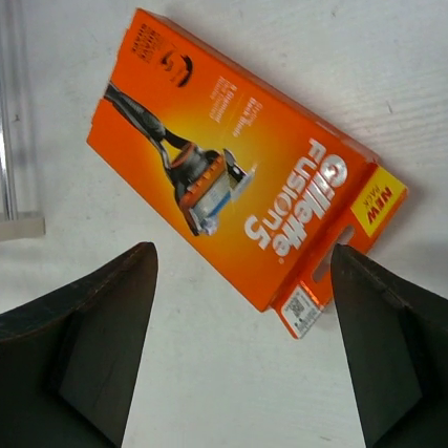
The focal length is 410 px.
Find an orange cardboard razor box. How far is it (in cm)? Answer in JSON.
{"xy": [257, 179], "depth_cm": 21.7}
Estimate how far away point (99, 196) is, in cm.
32.6
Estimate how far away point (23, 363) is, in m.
0.064
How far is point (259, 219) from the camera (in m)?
0.218
